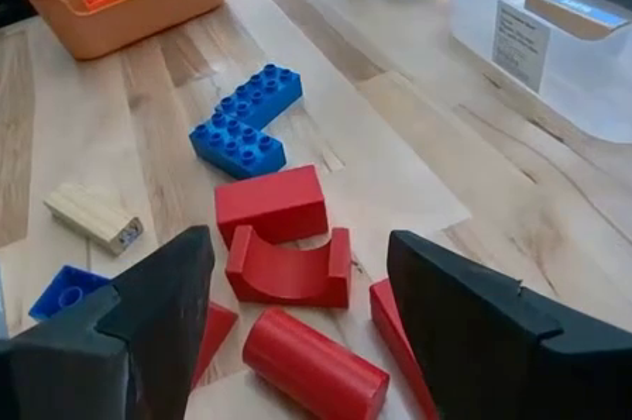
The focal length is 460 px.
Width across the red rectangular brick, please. I'd say 3.9 centimeters.
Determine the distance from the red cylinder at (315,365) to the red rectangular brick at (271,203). Estimated: 9.0 centimeters.
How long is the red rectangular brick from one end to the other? Estimated 5.9 centimeters.
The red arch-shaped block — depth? About 24.6 centimeters from the camera.
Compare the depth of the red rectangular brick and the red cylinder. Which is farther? The red rectangular brick is the more distant one.
